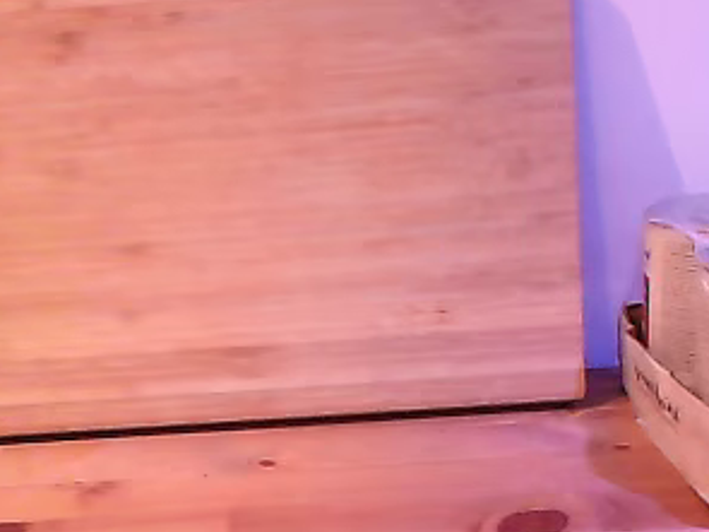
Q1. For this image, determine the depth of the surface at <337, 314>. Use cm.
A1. 71.4 centimeters

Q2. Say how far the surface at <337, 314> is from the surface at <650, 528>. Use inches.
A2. 9.9 inches

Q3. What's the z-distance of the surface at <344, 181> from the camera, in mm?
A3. 712 millimeters

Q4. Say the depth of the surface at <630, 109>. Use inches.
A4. 29.8 inches

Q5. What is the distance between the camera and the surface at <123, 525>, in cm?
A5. 62.1 centimeters

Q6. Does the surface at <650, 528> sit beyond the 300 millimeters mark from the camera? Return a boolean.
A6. true

